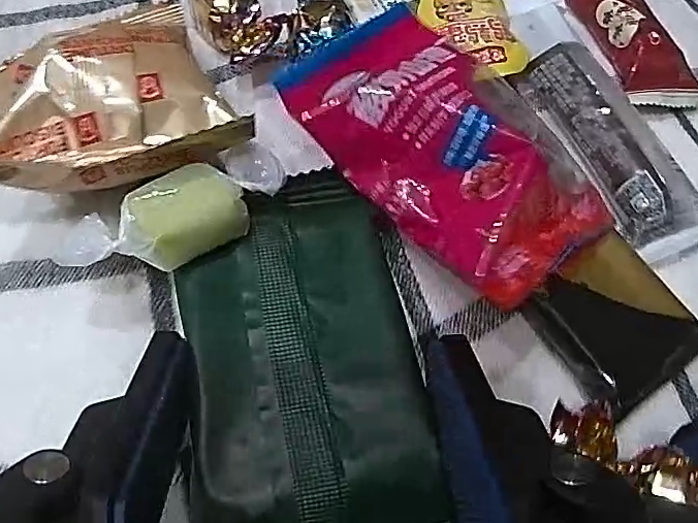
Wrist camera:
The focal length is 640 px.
Would the robot find the pink packet @ column 440, row 149 too wide for its fingers, which open to 6.1 cm?
a. Yes
b. No
Answer: b
Seen from the wrist camera, is moving the pale green candy toward the brown bar @ column 605, row 138 a move to the right or to the left?
a. right
b. left
Answer: a
Pretend the robot grabs the pale green candy and brings it to the dark green flat packet @ column 294, row 314. Does the gripper carry it left or right in the frame?
a. left
b. right
Answer: b
Horizontal position check: is the pink packet @ column 440, row 149 right or left of the red packet @ column 631, row 40 in the image?
a. left
b. right
Answer: a
Which way, left or right, should the dark green flat packet @ column 294, row 314 be dragged across the image to reach the black-and-gold bar @ column 615, row 324?
a. left
b. right
Answer: b
Image-space vertical direction needed to move the dark green flat packet @ column 294, row 314 onto the biscuit pack: up or down?
a. down
b. up
Answer: b
Does the pale green candy have a width below 5 cm?
a. No
b. Yes
Answer: b
Looking at the frame, which way is the pale green candy from the dark green flat packet @ column 294, row 314, up or down?
a. down
b. up
Answer: b
